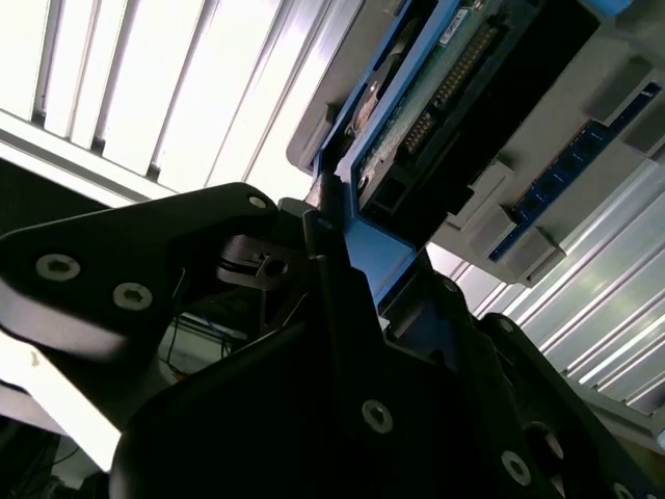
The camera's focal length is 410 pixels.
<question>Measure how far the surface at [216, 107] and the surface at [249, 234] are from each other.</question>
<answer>0.190 metres or so.</answer>
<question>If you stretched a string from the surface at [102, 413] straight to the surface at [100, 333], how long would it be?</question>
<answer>Straight line: 0.012 metres.</answer>
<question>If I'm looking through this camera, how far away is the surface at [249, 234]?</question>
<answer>0.107 metres from the camera.</answer>
